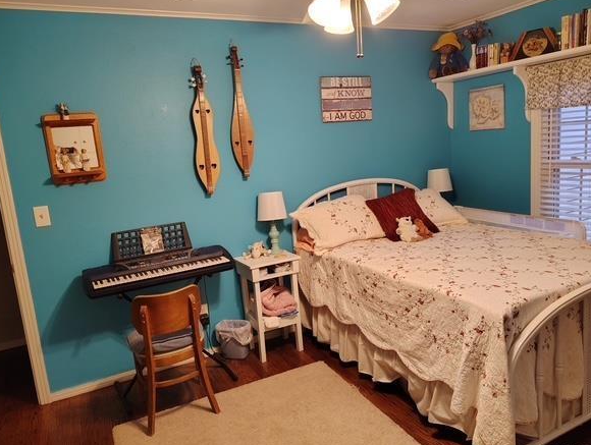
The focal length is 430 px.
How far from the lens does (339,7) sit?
1.96 metres

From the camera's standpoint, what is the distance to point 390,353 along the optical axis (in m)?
2.45

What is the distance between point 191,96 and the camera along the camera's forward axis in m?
2.98

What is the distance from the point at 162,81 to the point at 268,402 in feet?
7.02

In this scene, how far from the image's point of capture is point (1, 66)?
8.17 ft

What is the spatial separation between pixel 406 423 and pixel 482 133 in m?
2.57

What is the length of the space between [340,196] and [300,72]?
1.03 m

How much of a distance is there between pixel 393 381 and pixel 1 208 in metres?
2.53

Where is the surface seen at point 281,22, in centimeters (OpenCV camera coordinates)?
(-10, -147, 320)

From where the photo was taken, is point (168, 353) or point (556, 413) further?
point (168, 353)

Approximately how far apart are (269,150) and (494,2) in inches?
76.8

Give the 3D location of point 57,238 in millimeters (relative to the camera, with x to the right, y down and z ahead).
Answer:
(-1483, 102, 2716)

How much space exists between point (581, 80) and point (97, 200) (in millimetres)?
3258

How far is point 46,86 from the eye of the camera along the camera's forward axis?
260 cm

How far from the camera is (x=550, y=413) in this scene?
1920mm

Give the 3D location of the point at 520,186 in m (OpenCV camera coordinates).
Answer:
(1.81, -0.29, 3.48)

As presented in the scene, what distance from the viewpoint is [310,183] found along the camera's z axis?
3.48 metres

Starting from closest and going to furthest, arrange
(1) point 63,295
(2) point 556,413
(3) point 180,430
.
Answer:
(2) point 556,413 < (3) point 180,430 < (1) point 63,295

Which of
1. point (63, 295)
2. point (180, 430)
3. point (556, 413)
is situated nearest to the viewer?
point (556, 413)

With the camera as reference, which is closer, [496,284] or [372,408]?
[496,284]

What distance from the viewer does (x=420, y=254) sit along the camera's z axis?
2.69 metres

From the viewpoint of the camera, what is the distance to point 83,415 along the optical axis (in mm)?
2594

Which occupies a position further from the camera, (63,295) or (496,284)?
(63,295)
